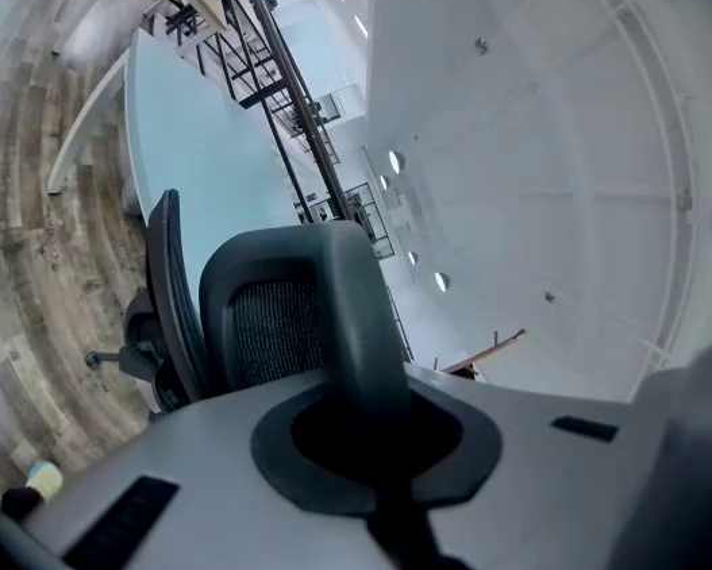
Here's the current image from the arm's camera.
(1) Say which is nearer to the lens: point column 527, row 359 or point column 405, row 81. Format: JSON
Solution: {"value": "point column 405, row 81"}
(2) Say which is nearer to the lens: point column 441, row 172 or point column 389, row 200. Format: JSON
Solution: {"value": "point column 441, row 172"}
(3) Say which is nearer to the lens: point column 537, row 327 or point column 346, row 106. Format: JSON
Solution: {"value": "point column 537, row 327"}
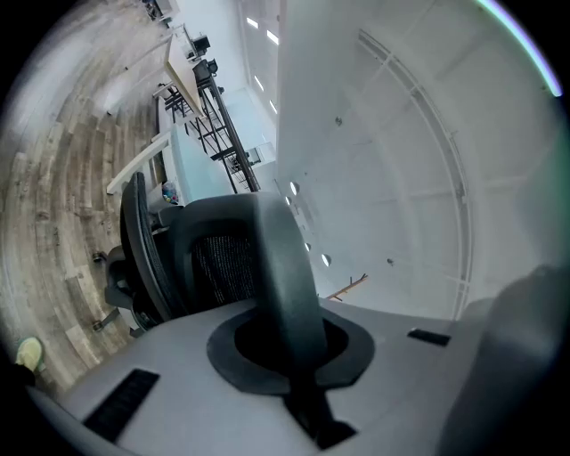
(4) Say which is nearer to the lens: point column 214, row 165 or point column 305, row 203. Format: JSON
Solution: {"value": "point column 214, row 165"}
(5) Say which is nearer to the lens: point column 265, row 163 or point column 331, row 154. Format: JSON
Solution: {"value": "point column 331, row 154"}
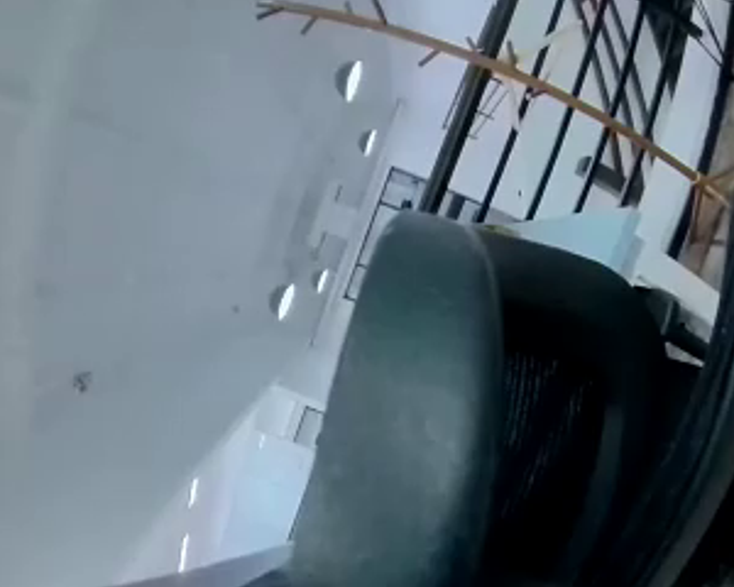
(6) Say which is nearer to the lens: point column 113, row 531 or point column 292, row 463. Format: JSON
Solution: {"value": "point column 113, row 531"}
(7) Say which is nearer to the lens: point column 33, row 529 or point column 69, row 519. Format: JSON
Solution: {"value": "point column 33, row 529"}
